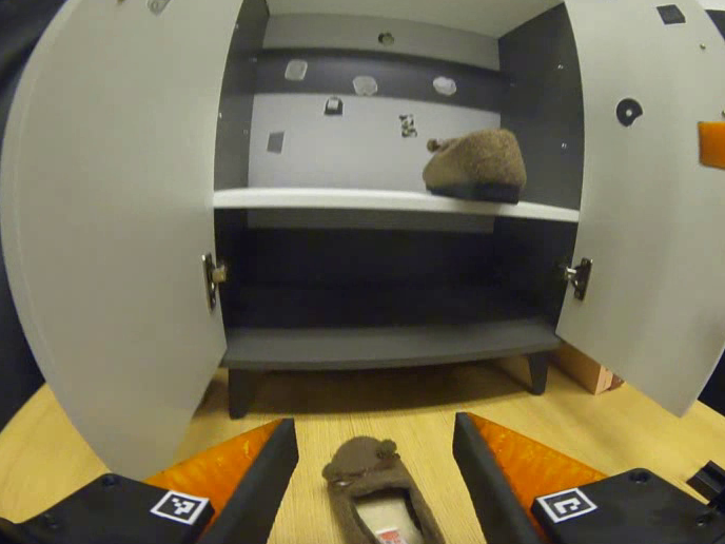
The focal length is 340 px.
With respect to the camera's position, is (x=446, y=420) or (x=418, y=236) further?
(x=418, y=236)

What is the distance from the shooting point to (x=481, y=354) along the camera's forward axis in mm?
416

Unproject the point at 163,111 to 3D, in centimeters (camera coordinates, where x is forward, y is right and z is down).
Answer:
(20.0, -15.4, -14.0)

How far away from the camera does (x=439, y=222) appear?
64.0cm

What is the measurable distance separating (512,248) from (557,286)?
15.3cm

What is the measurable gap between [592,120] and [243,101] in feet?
1.687

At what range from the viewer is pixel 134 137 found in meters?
0.170

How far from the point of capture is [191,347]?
29.8 cm

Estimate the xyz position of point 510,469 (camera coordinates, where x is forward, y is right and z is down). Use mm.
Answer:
(92, 52, 79)

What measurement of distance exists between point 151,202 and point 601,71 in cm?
54.5

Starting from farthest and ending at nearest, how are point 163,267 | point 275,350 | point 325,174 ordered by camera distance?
1. point 325,174
2. point 275,350
3. point 163,267

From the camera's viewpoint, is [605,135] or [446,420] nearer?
[605,135]

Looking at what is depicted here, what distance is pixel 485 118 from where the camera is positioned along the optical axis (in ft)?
1.909

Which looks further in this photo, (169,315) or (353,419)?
(353,419)

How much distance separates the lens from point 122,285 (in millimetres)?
181

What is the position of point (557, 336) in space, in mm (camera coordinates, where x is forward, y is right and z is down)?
(439, 293, 111)

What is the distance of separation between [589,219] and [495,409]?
1.139 feet

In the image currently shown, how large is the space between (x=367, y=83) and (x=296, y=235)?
0.352 m

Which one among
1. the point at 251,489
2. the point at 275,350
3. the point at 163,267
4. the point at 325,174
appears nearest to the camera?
the point at 251,489

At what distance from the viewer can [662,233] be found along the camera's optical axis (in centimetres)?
25.5

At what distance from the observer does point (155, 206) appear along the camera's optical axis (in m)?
0.219

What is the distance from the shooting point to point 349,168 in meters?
0.604

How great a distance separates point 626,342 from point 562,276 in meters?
0.156
